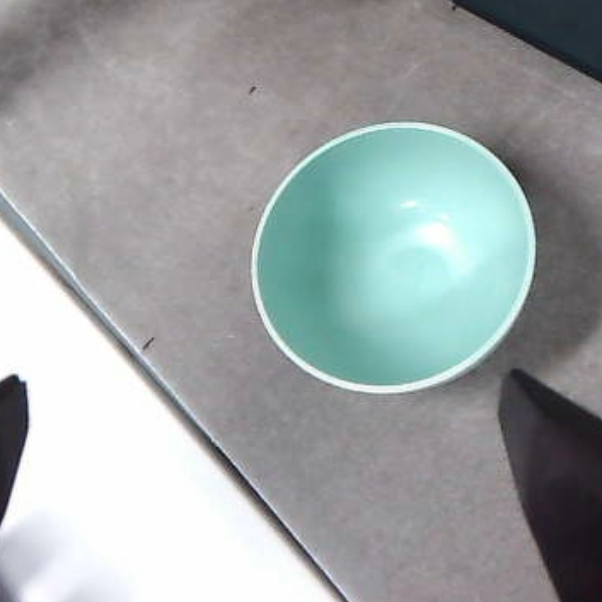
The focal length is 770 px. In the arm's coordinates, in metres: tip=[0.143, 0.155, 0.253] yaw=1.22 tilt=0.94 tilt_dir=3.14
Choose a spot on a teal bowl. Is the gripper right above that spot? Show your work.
Teal bowl: pixel (394, 254)
Where the gripper would land: (505, 536)
Error right in the picture ≈ -0.033 m
Error up in the picture ≈ 0.124 m
Picture right, in the arm's axes = (cos(yaw), sin(yaw)) = (cos(1.22), sin(1.22)) = (0.344, 0.939)
Picture up, in the arm's axes = (-sin(yaw), cos(yaw)) = (-0.939, 0.344)
Move = error right * picture right + error up * picture up = -0.033 * (0.344, 0.939) + 0.124 * (-0.939, 0.344) = (-0.128, 0.012) m
Target = tip + move = (0.143, 0.155) + (-0.128, 0.012) = (0.015, 0.167) m
Distance to move = sqrt((-0.128)^2 + 0.012^2) = 0.129 m
Lined up (within 0.02 m)? 0.129 >= 0.02, so no
